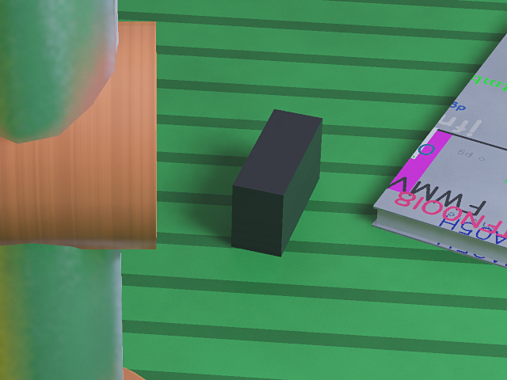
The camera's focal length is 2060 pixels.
<question>Work out how far pixel (98, 351) is from the camera's viewpoint.</question>
<answer>~71.2 centimeters.</answer>
<question>What is the depth value of pixel (500, 97)?</question>
<answer>~99.3 centimeters.</answer>
<question>How far from the camera would you say pixel (305, 75) is?</question>
<answer>~102.6 centimeters.</answer>
<question>Estimate how far the block near (276, 183) lies from pixel (98, 351) in the physical scene.</question>
<answer>~20.1 centimeters.</answer>
<question>Pixel (263, 77) to pixel (488, 84), how far?</question>
<answer>~11.1 centimeters.</answer>
